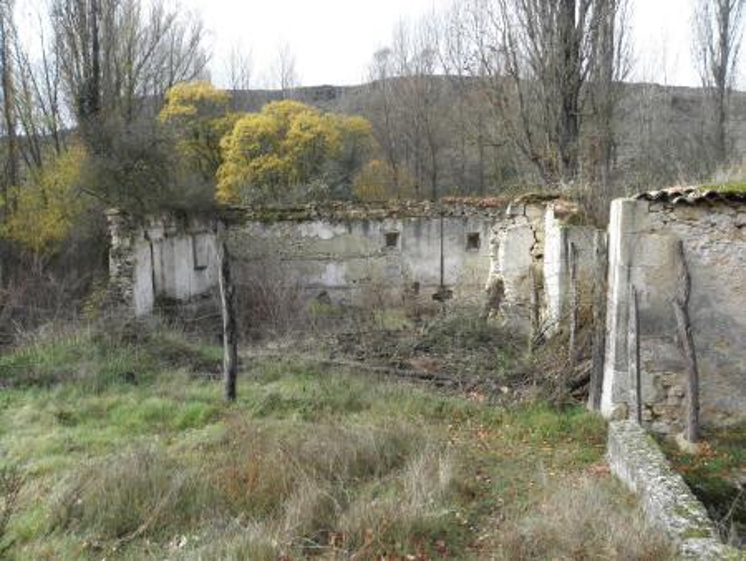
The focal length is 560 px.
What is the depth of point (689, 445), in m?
5.820
